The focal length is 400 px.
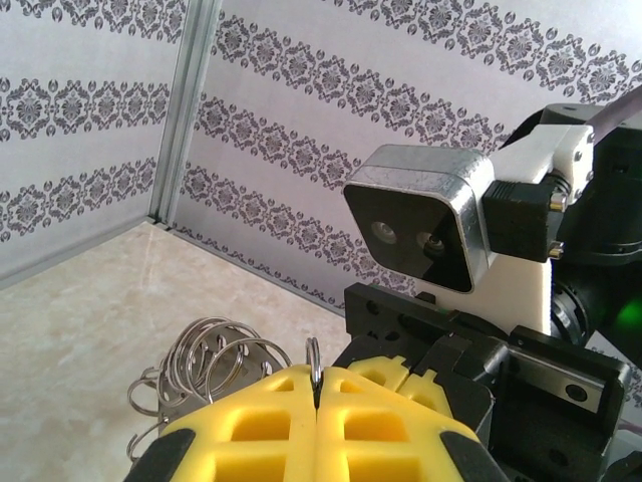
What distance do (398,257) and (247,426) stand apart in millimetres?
87

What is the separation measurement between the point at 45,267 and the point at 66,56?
27.4cm

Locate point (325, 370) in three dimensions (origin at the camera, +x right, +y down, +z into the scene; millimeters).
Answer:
(3, 28, 89)

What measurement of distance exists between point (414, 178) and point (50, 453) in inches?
15.73

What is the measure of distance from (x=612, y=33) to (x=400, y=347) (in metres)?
0.60

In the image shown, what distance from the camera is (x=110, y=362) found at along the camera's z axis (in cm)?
44.1

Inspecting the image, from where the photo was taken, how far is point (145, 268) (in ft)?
1.98

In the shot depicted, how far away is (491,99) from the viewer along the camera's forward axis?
1.908 feet

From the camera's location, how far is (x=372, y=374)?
5.40 inches

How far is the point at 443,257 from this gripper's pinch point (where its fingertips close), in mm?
61

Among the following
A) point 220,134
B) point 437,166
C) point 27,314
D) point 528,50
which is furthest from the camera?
point 220,134

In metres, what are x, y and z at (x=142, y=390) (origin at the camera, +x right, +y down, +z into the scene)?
(-0.186, 0.158, 0.425)

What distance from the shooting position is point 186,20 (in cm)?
63.2

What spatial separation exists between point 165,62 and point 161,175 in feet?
0.68

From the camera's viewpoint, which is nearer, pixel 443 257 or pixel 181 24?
pixel 443 257

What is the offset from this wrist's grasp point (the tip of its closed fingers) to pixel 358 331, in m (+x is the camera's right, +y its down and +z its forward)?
(0.019, 0.005, 0.083)

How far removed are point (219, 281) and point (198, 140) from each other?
0.910 feet

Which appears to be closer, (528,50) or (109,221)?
(528,50)

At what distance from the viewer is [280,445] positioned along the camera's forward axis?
6.1 centimetres

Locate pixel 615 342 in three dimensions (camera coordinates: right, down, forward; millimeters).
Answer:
(162, 53, 209)

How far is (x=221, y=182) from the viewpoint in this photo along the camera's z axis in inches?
29.56

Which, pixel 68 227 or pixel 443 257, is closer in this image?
pixel 443 257

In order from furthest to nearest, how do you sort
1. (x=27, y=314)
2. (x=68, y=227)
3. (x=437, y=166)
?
1. (x=68, y=227)
2. (x=27, y=314)
3. (x=437, y=166)

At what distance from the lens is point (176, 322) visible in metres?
0.53

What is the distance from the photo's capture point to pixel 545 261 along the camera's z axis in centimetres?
12.2

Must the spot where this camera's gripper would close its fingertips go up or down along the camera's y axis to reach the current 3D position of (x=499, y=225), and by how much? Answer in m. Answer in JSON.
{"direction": "up", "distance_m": 0.040}

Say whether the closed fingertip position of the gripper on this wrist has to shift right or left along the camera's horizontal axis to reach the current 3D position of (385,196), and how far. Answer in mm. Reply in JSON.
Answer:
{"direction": "right", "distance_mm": 21}
